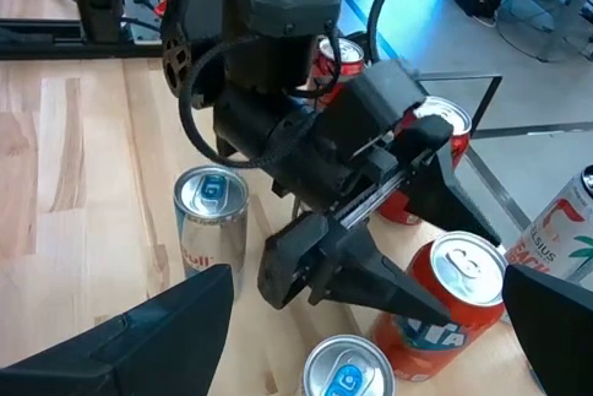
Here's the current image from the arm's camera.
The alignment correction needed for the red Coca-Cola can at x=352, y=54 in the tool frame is 4 millimeters right and 71 millimeters up.
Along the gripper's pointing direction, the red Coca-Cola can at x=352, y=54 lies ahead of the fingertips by 419 millimeters.
